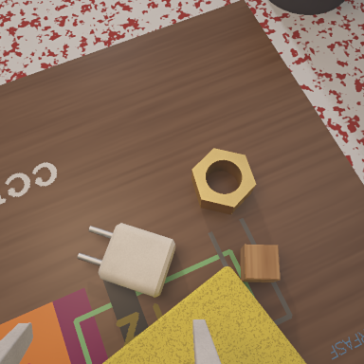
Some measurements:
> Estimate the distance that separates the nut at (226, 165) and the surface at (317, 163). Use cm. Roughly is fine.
Close to 7 cm.
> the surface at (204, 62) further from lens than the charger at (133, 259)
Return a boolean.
True
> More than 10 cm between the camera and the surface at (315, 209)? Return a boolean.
True
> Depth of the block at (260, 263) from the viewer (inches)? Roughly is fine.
Approximately 9 in.
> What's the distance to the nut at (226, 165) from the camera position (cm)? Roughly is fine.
Its depth is about 26 cm.
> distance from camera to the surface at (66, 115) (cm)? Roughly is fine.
Maybe 29 cm.
